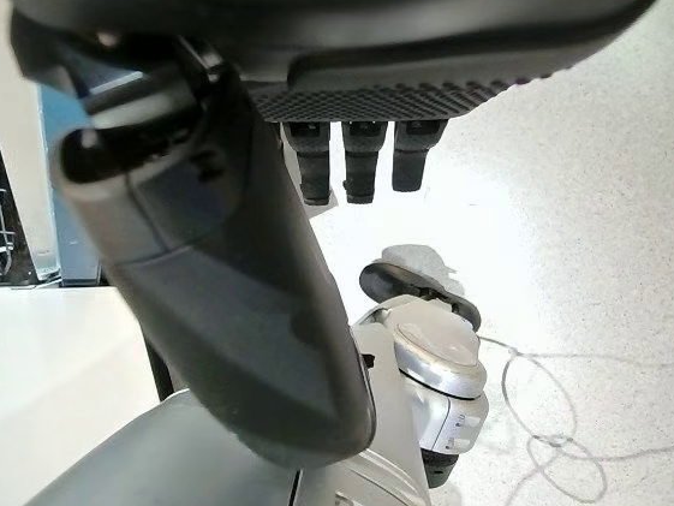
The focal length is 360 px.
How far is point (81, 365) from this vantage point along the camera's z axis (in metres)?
0.55

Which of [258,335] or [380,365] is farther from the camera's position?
[380,365]

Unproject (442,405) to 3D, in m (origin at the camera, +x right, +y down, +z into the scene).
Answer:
(0.072, 0.105, 0.249)

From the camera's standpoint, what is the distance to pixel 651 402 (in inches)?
22.60

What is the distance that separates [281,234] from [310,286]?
0.01 meters

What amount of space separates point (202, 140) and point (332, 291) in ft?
0.14

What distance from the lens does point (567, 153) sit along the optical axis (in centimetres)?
62.8

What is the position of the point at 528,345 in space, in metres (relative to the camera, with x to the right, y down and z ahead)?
(0.319, 0.156, 0.615)

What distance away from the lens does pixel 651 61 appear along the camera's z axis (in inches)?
24.39

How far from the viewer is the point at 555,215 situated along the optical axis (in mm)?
621

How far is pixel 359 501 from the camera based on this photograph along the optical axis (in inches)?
4.30

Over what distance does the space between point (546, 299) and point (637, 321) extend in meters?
0.14

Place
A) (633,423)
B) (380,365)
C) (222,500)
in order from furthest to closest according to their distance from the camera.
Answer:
(633,423) → (380,365) → (222,500)

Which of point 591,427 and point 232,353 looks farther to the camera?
point 591,427

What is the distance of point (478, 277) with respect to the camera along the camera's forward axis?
24.99 inches

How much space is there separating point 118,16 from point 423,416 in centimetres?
26.5

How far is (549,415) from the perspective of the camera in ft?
1.98

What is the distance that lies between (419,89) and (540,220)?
0.64 m

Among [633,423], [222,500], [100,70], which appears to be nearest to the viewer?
[100,70]

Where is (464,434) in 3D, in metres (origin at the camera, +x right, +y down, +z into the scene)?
(0.089, 0.128, 0.255)

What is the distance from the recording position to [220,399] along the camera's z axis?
0.253ft

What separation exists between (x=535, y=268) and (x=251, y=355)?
0.65m

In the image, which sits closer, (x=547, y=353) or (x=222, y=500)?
(x=222, y=500)
